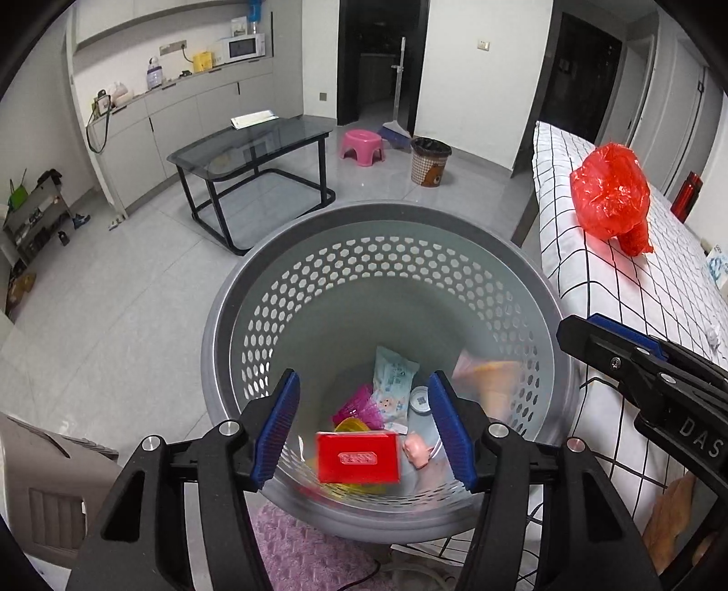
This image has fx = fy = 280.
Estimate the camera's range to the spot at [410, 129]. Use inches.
82.5 in from the camera.
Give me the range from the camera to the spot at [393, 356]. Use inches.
15.8 in or so.
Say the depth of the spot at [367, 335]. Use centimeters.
36.2 cm, roughly.
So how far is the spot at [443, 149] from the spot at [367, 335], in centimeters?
Straight line: 161.8 cm.
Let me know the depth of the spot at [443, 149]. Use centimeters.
152.2 cm from the camera.
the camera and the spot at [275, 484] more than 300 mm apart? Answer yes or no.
no
